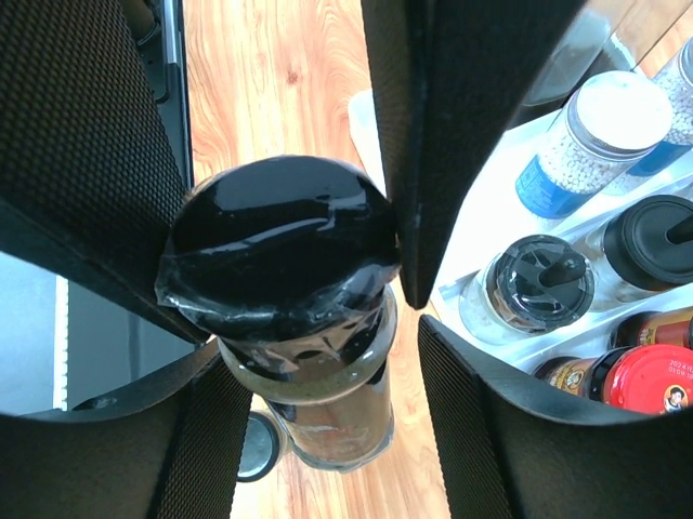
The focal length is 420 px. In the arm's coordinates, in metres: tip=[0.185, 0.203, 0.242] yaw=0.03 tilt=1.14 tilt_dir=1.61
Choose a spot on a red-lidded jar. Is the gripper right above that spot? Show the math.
Red-lidded jar: at (643, 378)
Going straight down, the gripper lands at: (346, 351)
Error right in the picture ≈ 0.160 m
Error up in the picture ≈ -0.023 m
Picture right, in the arm's axes = (cos(yaw), sin(yaw)) = (cos(0.03), sin(0.03)) = (1.000, 0.030)
Picture up, in the arm's axes = (-sin(yaw), cos(yaw)) = (-0.030, 1.000)
Move = error right · picture right + error up · picture up = 0.160 · (1.000, 0.030) + (-0.023) · (-0.030, 1.000) = (0.161, -0.018) m
Target = tip + move = (0.185, 0.203) + (0.161, -0.018) = (0.346, 0.185) m
Distance to move = √(0.161² + (-0.018)²) = 0.162 m
Lined up (within 0.02 m)? 0.162 ≥ 0.02, so no
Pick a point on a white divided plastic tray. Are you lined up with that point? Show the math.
White divided plastic tray: at (492, 218)
Going straight down, the gripper lands at: (346, 351)
Error right in the picture ≈ 0.136 m
Error up in the picture ≈ 0.121 m
Picture right, in the arm's axes = (cos(yaw), sin(yaw)) = (cos(0.03), sin(0.03)) = (1.000, 0.030)
Picture up, in the arm's axes = (-sin(yaw), cos(yaw)) = (-0.030, 1.000)
Move = error right · picture right + error up · picture up = 0.136 · (1.000, 0.030) + 0.121 · (-0.030, 1.000) = (0.132, 0.125) m
Target = tip + move = (0.185, 0.203) + (0.132, 0.125) = (0.317, 0.328) m
Distance to move = √(0.132² + 0.125²) = 0.182 m
Lined up (within 0.02 m)? 0.182 ≥ 0.02, so no
